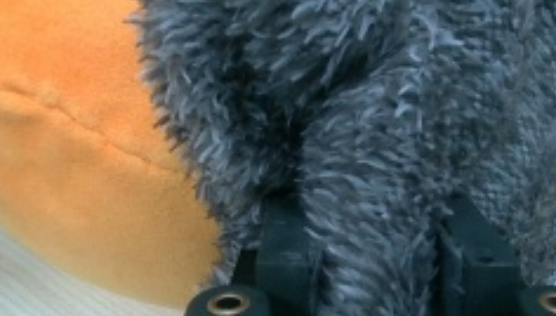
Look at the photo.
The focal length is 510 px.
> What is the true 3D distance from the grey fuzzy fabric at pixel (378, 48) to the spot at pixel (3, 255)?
around 15.9 cm
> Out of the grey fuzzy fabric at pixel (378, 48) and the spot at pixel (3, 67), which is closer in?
the grey fuzzy fabric at pixel (378, 48)
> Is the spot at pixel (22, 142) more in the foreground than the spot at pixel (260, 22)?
no
